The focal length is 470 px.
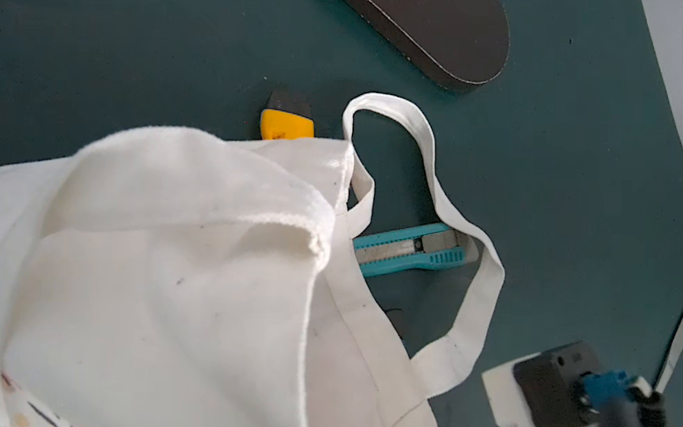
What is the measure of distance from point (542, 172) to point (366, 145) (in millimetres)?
202

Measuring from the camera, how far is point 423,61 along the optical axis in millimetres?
399

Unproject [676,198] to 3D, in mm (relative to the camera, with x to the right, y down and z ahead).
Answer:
(398, -15, 589)

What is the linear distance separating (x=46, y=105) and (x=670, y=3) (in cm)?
73.1

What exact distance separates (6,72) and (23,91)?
0.040ft

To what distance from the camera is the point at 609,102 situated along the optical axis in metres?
0.555

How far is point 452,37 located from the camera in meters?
0.414

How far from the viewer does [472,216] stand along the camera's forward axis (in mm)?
408

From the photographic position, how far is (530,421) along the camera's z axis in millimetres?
209

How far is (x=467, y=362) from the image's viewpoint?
362 millimetres

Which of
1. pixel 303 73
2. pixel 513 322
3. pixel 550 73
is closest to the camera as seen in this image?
pixel 303 73

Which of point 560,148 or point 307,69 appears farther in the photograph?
point 560,148

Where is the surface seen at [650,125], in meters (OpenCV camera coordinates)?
(0.369, -0.096, 0.593)

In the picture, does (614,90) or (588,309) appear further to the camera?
(614,90)

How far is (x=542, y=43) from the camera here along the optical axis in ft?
1.675

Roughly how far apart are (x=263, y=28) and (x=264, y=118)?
0.222 feet

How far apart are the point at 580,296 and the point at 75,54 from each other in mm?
460

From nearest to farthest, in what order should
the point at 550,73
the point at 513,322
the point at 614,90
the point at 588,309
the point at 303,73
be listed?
the point at 303,73, the point at 513,322, the point at 588,309, the point at 550,73, the point at 614,90

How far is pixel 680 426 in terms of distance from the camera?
50.2cm

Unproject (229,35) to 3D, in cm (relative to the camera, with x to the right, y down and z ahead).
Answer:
(-7.9, -11.5, 32.5)

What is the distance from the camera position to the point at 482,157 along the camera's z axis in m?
0.430

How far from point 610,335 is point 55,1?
532 millimetres

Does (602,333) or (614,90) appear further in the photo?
(614,90)
